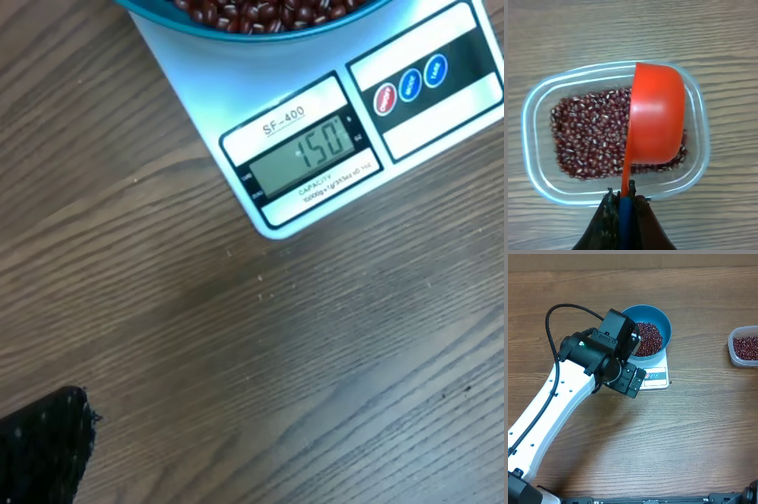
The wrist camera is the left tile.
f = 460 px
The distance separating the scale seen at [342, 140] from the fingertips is 16.7 centimetres.
